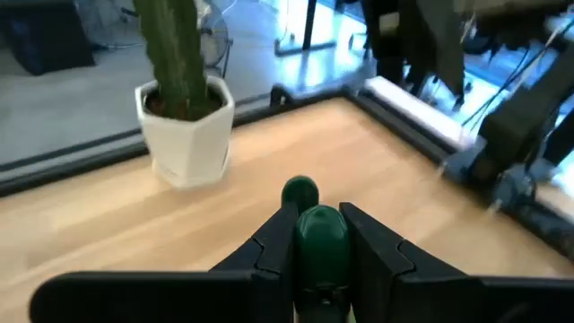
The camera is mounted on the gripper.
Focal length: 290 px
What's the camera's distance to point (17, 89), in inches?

81.0 in

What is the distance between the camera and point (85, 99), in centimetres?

206.1 cm

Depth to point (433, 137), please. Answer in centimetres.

62.7 cm

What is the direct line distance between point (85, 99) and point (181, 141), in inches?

85.2 in

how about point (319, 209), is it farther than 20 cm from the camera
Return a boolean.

false

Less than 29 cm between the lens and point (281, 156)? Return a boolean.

false

